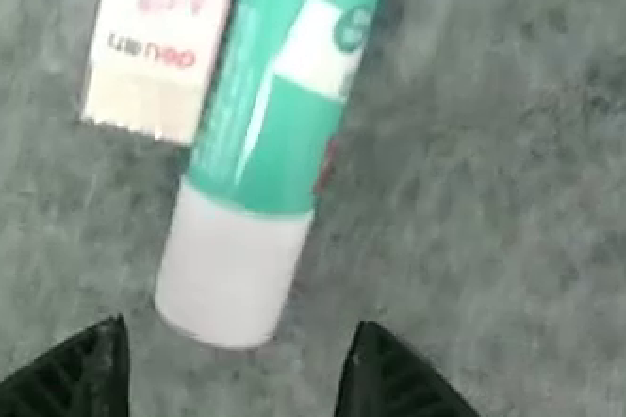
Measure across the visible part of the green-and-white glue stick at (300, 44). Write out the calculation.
Physical size ≈ 1.9 cm
Edges: (231, 23), (359, 62)
Apparent size = √((359 − 231)² + (62 − 23)²) = 134 px
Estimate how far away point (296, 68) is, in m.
0.12
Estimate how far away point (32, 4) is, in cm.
12.9
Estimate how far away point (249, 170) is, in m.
0.12
